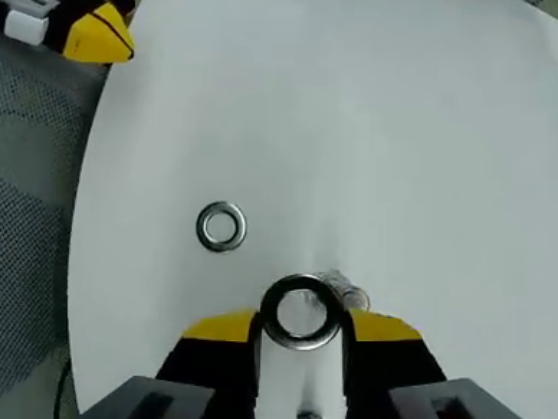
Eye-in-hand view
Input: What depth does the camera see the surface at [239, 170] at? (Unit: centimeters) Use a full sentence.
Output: The camera is separated from the surface at [239, 170] by 22.6 cm.
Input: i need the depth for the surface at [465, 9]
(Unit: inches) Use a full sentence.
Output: The range from the camera to the surface at [465, 9] is 10.7 in.
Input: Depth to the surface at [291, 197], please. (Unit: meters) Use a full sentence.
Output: The distance from the camera to the surface at [291, 197] is 0.224 m.
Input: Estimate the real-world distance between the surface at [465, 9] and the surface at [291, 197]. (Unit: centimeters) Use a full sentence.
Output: The distance separating the surface at [465, 9] and the surface at [291, 197] is roughly 33.9 cm.
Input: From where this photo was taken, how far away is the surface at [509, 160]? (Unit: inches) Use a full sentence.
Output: The z-distance from the camera to the surface at [509, 160] is 9.3 in.
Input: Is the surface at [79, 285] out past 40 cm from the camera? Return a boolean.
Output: false
